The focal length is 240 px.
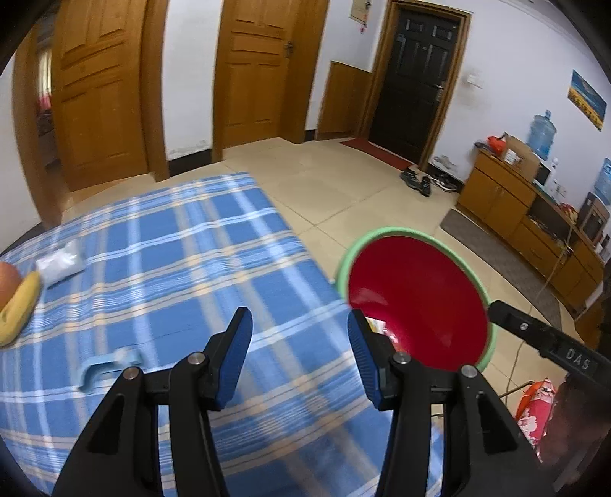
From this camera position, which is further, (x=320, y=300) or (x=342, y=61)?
(x=342, y=61)

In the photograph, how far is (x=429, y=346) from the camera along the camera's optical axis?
383 millimetres

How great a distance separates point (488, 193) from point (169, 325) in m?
2.070

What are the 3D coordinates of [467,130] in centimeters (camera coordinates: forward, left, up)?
(164.7, -162.1, 120.3)

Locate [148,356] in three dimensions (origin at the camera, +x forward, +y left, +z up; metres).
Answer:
(0.145, 0.124, -0.083)

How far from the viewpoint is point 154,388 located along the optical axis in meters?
0.061

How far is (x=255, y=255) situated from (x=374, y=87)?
2.822 m

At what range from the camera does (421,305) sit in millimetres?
408

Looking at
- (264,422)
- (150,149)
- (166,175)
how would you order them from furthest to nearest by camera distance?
(166,175) > (150,149) > (264,422)

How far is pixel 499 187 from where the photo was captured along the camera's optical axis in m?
1.287

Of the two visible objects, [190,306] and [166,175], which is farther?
[166,175]

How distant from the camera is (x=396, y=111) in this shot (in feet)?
7.238

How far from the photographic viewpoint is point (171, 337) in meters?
0.162

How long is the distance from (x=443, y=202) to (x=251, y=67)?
1969mm

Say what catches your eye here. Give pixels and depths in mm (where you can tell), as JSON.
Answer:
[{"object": "blue checked tablecloth", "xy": [153, 268], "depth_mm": 205}, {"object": "long wooden cabinet", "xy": [508, 207]}, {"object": "red mat", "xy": [376, 153], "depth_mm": 2298}, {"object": "black door", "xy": [416, 73], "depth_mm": 1795}]

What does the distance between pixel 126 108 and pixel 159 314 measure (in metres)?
1.650

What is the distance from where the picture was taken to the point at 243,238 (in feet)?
0.834

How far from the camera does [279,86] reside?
1762 mm
